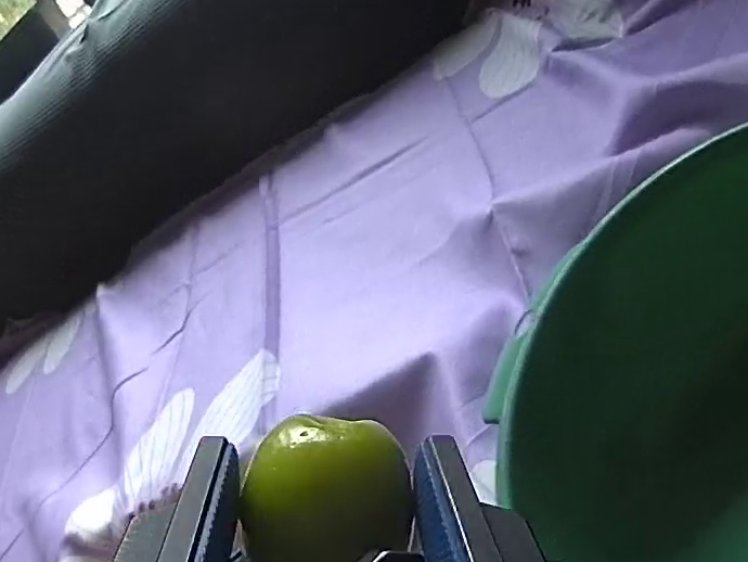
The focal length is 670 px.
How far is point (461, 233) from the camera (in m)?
0.37
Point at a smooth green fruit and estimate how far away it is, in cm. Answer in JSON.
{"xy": [325, 496], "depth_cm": 11.0}
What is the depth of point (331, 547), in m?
0.11
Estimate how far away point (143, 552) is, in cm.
8.8
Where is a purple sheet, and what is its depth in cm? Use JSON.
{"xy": [361, 276], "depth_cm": 41.2}
